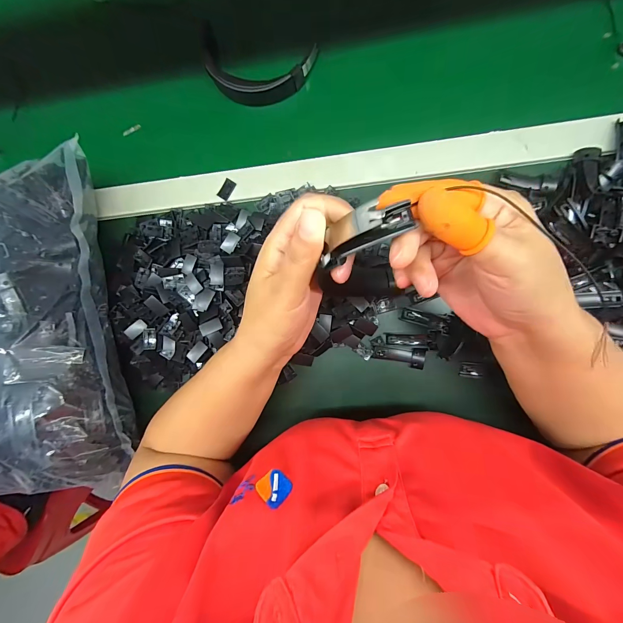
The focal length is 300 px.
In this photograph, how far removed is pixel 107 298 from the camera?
1.227 feet

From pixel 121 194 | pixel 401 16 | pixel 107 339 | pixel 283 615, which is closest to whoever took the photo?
pixel 283 615

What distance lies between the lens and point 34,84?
42.8 centimetres

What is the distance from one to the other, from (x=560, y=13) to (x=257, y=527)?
2.355ft

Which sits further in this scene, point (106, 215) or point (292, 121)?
point (292, 121)

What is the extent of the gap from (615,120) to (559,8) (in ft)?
0.77

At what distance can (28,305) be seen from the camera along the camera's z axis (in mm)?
290

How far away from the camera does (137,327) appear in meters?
0.37

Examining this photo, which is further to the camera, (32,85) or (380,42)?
(380,42)

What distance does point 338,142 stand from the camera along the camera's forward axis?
0.63 metres

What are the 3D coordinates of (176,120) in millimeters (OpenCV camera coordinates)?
(-229, -326, 504)

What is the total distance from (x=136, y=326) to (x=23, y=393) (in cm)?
12.3

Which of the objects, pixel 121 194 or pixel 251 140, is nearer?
pixel 121 194

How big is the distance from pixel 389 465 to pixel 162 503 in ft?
0.58

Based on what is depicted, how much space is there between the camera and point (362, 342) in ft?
1.19

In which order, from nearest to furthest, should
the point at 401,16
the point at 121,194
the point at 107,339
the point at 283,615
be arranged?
the point at 283,615, the point at 107,339, the point at 121,194, the point at 401,16

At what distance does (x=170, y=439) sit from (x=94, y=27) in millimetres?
582

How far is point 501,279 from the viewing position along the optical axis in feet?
0.55

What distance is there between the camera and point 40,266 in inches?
11.85

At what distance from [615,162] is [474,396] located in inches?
11.54

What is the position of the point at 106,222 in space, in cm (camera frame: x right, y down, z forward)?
(-27.6, -12.1, 40.1)

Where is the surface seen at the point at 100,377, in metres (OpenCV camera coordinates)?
(-0.230, 0.072, 0.323)

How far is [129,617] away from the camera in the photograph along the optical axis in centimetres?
15.1
